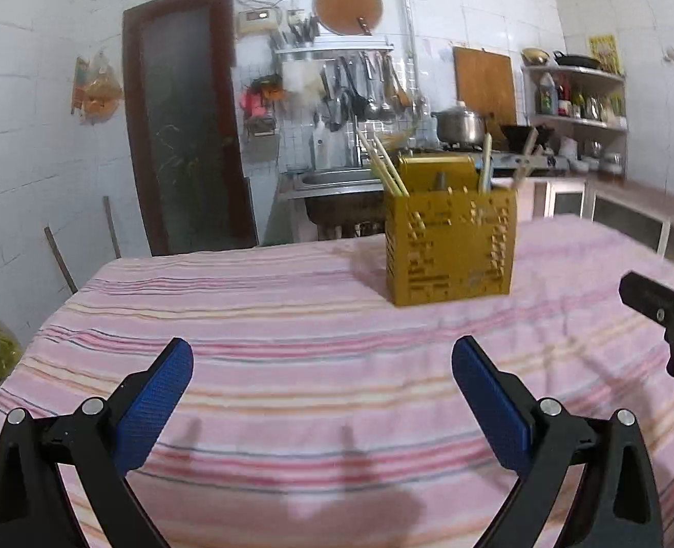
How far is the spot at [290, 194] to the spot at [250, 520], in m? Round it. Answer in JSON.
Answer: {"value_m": 1.0}
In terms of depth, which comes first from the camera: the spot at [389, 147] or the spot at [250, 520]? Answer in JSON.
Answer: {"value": "spot at [250, 520]"}
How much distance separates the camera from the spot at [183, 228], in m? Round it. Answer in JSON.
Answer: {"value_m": 1.6}
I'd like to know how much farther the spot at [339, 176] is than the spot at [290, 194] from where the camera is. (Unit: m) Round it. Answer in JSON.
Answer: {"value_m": 0.3}
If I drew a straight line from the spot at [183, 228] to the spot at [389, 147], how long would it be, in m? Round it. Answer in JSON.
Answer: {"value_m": 1.2}
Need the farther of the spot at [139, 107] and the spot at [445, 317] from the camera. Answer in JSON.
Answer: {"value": "spot at [139, 107]"}
